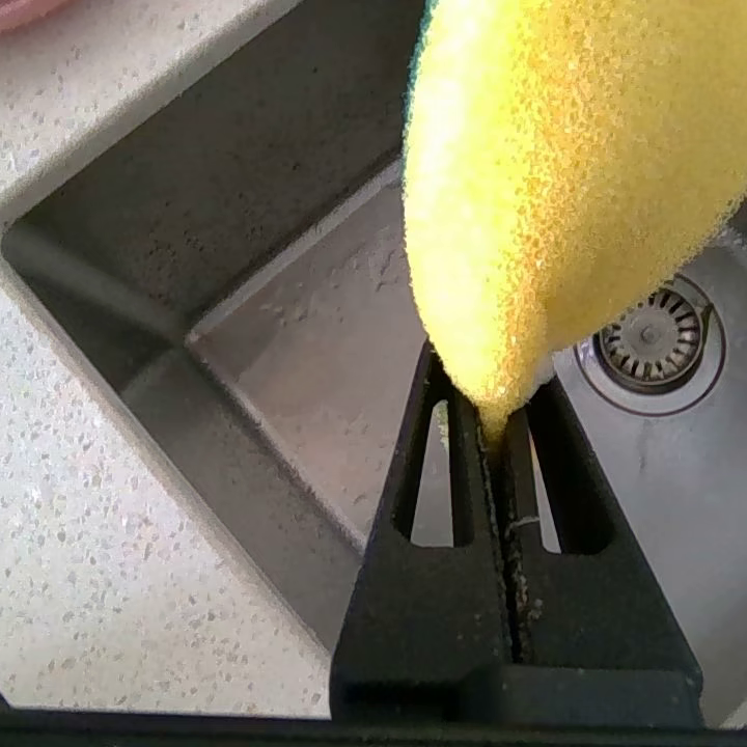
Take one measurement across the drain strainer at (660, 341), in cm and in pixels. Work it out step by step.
Physical size ~ 8.8 cm
Edge pixels: (613, 377), (698, 313)
Apparent size = sqrt((698 - 613)**2 + (377 - 313)**2) = 106 px
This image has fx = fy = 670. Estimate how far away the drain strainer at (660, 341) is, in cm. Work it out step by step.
Distance from the camera = focal length * physical size / apparent size = 670 * 8.8 / 106 = 55.6 cm
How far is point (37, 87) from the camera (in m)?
0.315
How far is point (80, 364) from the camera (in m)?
0.296
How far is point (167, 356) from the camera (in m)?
0.493
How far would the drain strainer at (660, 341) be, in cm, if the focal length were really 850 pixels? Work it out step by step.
Distance from the camera = focal length * physical size / apparent size = 850 * 8.8 / 106 = 70.6 cm
